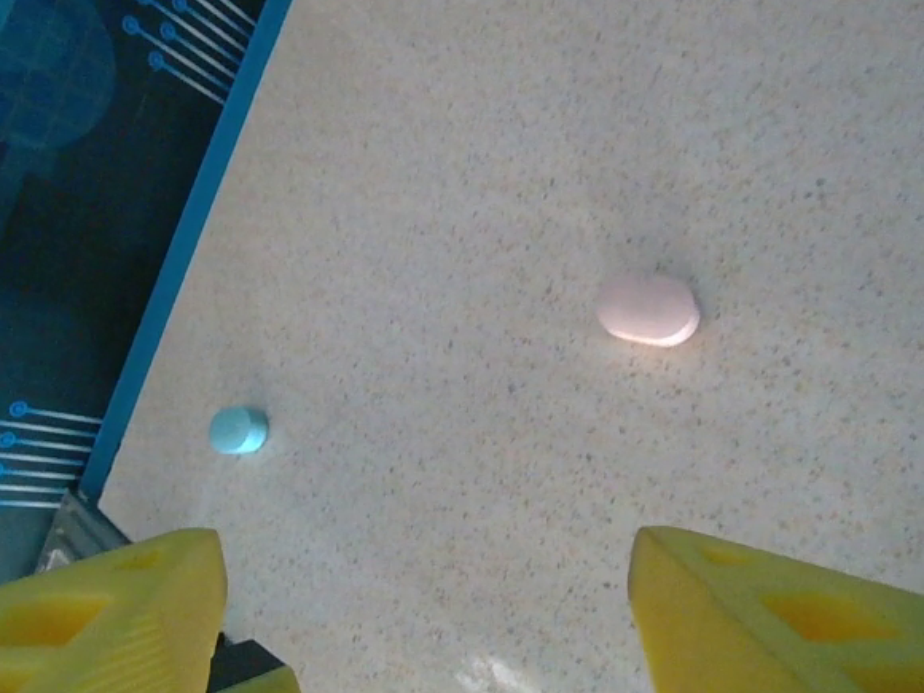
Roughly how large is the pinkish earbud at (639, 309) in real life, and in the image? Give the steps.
True size ≈ 5.8 cm
Edges: (596, 309), (698, 309)
Size in the image = 698 − 596 = 102 px
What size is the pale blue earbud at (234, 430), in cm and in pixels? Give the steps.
True size ≈ 5.4 cm
Edges: (211, 430), (268, 430)
Size in the image = 268 − 211 = 57 px
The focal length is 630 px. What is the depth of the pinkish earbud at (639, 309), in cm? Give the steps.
Depth = focal length × true size ÷ size in the image = 630 × 5.8 ÷ 102 = 35.8 cm
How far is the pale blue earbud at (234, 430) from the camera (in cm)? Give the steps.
Depth = focal length × true size ÷ size in the image = 630 × 5.4 ÷ 57 = 59.7 cm
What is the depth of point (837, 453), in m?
0.313
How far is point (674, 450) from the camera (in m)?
0.359
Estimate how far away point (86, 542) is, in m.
0.697
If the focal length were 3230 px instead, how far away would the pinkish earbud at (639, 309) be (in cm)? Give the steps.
Depth = focal length × true size ÷ size in the image = 3230 × 5.8 ÷ 102 = 183.7 cm
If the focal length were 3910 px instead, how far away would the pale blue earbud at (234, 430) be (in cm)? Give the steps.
Depth = focal length × true size ÷ size in the image = 3910 × 5.4 ÷ 57 = 370.4 cm
